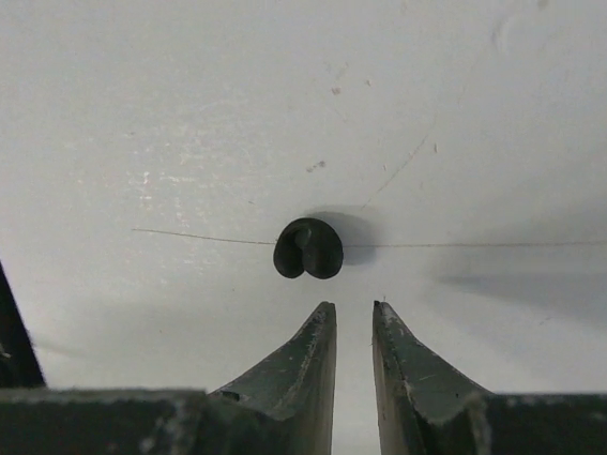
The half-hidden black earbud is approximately 2.5 cm in width.
